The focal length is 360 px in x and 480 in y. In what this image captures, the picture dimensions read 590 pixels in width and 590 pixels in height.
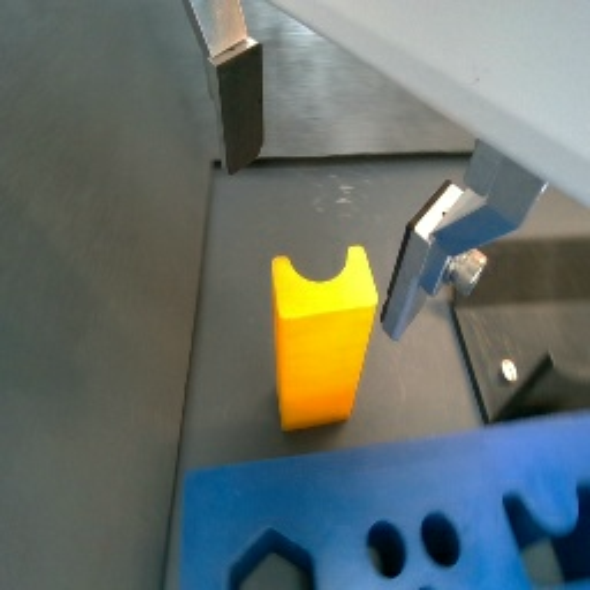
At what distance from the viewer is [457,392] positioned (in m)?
0.257

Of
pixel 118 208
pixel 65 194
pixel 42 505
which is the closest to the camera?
pixel 42 505

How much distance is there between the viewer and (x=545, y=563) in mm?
204

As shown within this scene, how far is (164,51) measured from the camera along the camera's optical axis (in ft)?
1.162

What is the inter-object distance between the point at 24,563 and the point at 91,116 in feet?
0.706

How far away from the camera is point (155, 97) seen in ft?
1.067

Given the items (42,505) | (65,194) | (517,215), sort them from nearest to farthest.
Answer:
1. (517,215)
2. (42,505)
3. (65,194)

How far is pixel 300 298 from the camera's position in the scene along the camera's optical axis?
0.561ft

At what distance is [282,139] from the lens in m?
0.364

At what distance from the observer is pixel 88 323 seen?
0.209 m

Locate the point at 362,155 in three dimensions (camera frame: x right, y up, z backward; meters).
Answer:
(0.077, 0.109, -0.370)

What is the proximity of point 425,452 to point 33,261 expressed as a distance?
0.224 meters

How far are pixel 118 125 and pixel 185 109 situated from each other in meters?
0.093

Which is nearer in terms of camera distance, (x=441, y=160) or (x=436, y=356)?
(x=436, y=356)

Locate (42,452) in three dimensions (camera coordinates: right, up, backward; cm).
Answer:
(-11.8, -5.6, -17.2)

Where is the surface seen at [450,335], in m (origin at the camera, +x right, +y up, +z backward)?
(0.126, -0.022, -0.280)

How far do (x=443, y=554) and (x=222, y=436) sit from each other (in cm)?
14.0

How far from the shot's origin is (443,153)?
372mm

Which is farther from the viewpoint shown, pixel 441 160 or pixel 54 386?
pixel 441 160

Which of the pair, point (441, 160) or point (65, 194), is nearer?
point (65, 194)

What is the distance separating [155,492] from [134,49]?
0.941 feet

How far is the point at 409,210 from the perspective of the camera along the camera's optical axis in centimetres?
34.4

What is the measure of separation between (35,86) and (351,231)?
0.250m
